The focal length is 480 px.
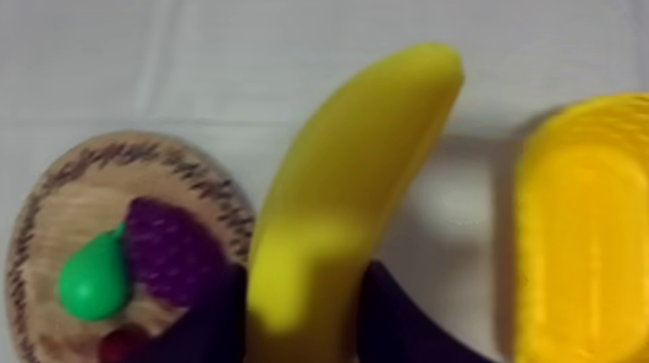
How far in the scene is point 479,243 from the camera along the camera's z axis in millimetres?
360

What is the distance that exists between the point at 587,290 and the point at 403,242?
159 mm

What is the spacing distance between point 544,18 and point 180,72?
341 millimetres

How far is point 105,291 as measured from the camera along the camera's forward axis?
36.4 cm

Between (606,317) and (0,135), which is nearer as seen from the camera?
(606,317)

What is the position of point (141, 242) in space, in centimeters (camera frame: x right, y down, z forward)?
(-14.6, 4.8, 35.7)

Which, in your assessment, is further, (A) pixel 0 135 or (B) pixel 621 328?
(A) pixel 0 135

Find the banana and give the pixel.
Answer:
[344,191]

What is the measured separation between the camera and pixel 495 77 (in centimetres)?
37.7

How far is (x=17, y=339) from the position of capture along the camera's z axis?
41.1 cm

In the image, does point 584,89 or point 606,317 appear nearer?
point 606,317

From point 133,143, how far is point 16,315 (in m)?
0.235

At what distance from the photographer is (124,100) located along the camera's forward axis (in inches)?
17.11

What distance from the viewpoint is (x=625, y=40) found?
36.2cm

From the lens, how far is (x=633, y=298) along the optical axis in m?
0.327

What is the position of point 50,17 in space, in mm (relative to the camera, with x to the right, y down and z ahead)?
(-325, -197, 474)

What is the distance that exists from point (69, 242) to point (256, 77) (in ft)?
0.809

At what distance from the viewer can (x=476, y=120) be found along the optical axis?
375 mm
